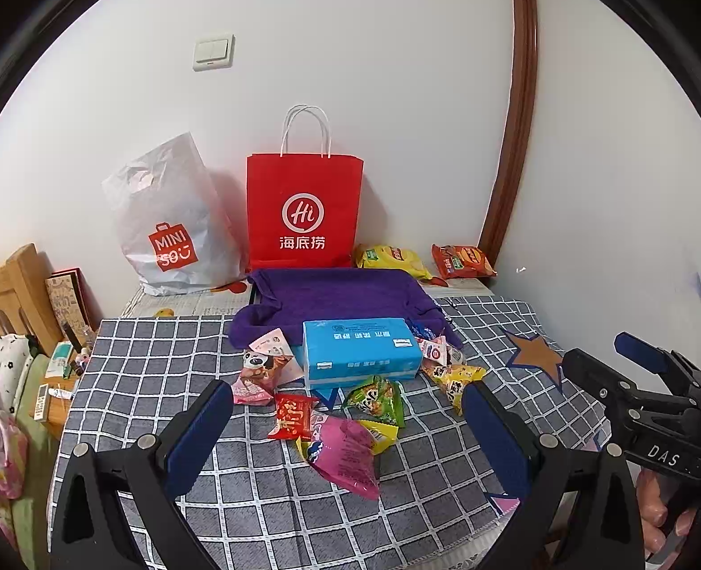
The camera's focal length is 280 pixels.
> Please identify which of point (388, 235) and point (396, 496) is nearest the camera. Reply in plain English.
Point (396, 496), I think.
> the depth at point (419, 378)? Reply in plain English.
0.381 meters from the camera.
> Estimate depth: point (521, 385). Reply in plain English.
The camera is 0.372 meters from point (521, 385).
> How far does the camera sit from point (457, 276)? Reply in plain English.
The camera is 0.728 meters from point (457, 276).
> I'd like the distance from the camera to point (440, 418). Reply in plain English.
Roughly 0.314 meters from the viewpoint.
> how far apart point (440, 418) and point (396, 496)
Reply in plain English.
0.123 meters
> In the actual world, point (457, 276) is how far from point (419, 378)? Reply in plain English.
I'd say 0.431 meters.
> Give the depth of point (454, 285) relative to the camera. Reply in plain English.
Depth: 0.685 meters.
